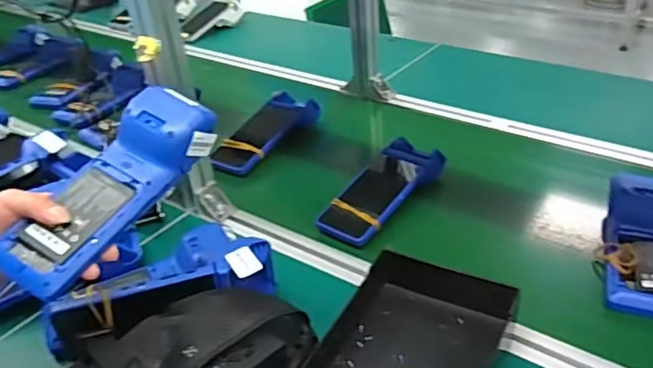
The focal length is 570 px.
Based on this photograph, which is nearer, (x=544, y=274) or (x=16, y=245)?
(x=16, y=245)

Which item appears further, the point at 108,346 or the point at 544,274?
the point at 544,274

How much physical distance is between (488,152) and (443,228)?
0.35 metres

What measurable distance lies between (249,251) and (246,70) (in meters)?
0.69

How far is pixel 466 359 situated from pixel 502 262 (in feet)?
0.67

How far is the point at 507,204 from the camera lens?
86.2cm

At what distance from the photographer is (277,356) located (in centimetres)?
56.2

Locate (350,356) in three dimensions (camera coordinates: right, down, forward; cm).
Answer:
(2.5, 17.7, 59.0)

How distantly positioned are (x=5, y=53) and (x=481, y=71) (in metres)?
1.17

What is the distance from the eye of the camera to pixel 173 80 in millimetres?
734

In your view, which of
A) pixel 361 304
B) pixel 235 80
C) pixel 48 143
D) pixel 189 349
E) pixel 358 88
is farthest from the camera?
pixel 235 80

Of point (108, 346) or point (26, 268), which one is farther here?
point (108, 346)

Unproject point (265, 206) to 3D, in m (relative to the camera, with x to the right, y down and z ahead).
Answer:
(-0.102, 0.036, 0.975)

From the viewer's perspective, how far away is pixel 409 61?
4.372ft

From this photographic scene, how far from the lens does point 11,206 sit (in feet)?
1.73

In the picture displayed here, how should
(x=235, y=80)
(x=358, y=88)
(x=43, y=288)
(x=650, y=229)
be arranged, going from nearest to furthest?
(x=43, y=288) < (x=650, y=229) < (x=358, y=88) < (x=235, y=80)

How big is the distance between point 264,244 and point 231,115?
671 mm

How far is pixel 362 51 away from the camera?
107.8cm

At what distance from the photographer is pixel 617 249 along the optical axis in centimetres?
66.8

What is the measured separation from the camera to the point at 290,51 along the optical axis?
63.23 inches

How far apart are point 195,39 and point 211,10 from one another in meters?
0.11

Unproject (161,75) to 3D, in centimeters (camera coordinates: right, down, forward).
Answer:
(-20.4, -13.6, 72.8)

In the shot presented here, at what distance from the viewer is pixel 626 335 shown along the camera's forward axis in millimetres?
599
